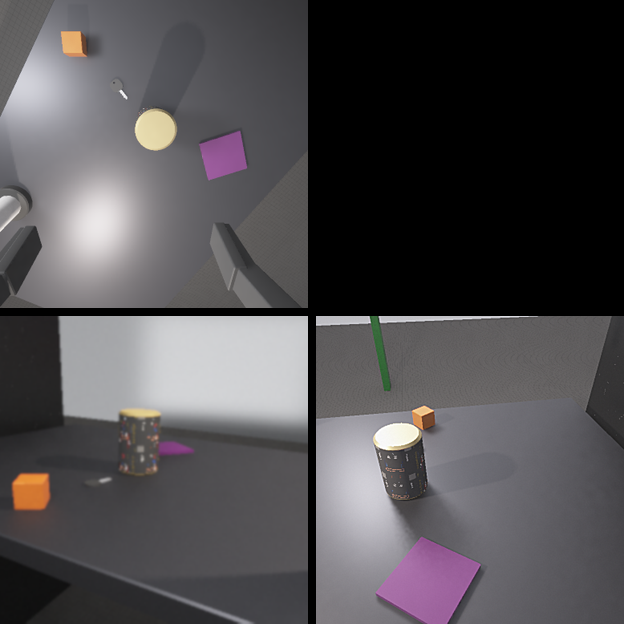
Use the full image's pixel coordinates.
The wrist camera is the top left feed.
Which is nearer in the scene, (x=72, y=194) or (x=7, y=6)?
(x=72, y=194)

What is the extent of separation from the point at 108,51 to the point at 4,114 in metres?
0.267

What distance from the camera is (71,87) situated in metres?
0.412

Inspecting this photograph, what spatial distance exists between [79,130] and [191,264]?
1.588 ft

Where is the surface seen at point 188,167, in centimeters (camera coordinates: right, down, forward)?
(8.5, 3.3, 48.5)

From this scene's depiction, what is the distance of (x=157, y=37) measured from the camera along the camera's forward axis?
39.9cm

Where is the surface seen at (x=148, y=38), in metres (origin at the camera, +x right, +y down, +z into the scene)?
(-0.011, -0.234, 0.398)

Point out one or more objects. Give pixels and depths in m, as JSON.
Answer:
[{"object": "cube", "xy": [74, 43], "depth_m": 0.358}, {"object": "can", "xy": [155, 127], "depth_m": 0.340}, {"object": "tile", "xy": [223, 155], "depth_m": 0.476}, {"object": "key", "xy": [117, 86], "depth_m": 0.416}]

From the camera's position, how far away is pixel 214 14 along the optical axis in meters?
0.396

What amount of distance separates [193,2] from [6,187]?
1.874 feet

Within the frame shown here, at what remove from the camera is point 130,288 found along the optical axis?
0.582m

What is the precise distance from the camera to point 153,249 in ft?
1.798

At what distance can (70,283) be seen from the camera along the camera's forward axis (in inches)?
22.07

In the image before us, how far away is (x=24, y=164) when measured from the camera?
0.450 metres

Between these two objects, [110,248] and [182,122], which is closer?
[182,122]

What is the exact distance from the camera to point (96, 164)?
1.524ft

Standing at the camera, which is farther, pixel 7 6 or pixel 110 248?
pixel 7 6

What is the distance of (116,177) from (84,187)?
8.4 cm
